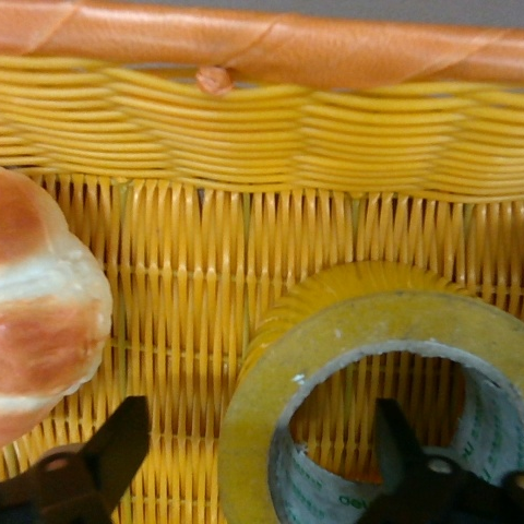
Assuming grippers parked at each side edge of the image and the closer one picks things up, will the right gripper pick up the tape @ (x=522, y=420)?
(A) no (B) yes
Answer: B
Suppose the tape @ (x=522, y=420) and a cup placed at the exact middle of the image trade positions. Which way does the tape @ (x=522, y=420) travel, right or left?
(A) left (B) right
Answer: A
